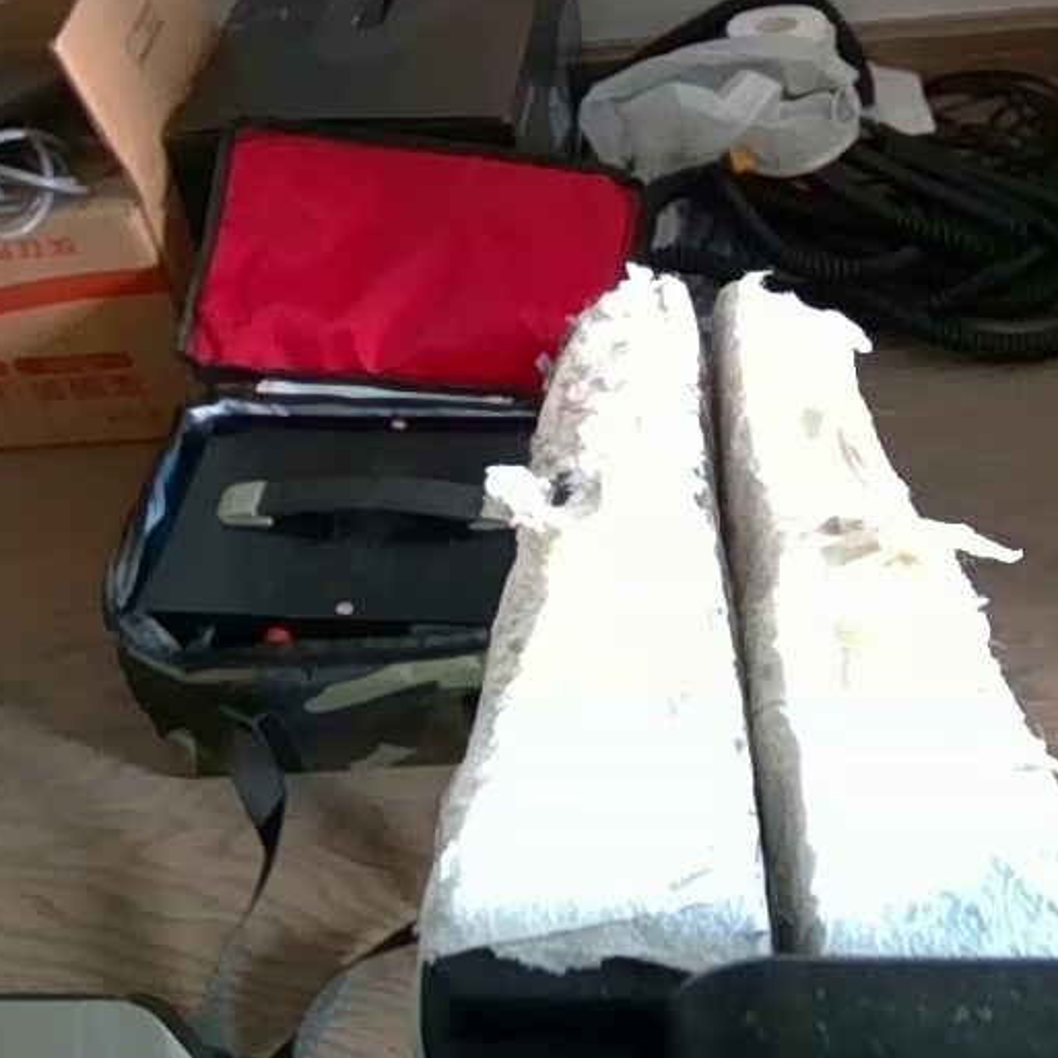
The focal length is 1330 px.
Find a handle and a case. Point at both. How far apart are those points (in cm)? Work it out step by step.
Handle: pixel (440, 500), depth ≈ 79.9 cm
Case: pixel (411, 258), depth ≈ 88.9 cm
Difference in the image plane ≈ 15.7 cm
Depth difference = 88.9 − 79.9 = 9.0 cm
Straight-line distance = √(difference in the image plane² + depth difference²) = √(15.7² + 9.0²) = 18.1 cm
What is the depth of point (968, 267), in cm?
107.1
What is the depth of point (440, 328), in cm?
87.2
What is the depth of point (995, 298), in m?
1.069
